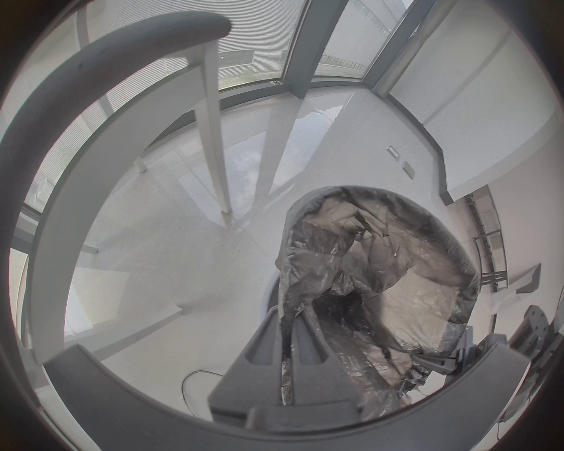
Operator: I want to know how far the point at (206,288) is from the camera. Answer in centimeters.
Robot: 37.3 cm.
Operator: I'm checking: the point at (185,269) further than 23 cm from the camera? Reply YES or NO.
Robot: YES.
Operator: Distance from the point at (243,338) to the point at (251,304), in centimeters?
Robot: 10.3 cm.
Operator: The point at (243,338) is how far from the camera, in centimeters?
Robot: 35.6 cm.
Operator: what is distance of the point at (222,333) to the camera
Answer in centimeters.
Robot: 34.6 cm.
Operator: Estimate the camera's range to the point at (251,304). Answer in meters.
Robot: 0.391 m.
